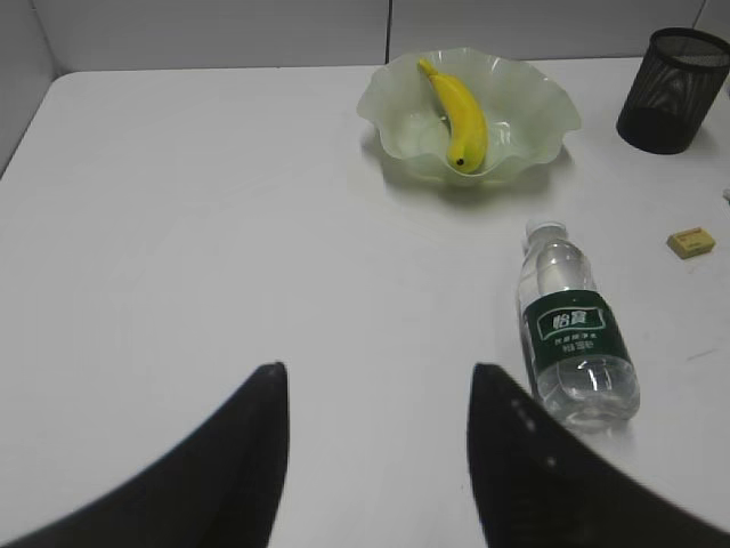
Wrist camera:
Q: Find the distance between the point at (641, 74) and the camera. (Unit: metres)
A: 0.568 m
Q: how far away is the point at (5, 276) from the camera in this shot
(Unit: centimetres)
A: 45.2 cm
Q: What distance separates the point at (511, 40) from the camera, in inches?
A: 27.5 in
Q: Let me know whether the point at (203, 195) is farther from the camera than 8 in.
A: yes
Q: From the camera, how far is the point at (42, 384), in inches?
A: 15.3 in
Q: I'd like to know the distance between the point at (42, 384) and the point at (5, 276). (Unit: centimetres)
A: 11.6 cm
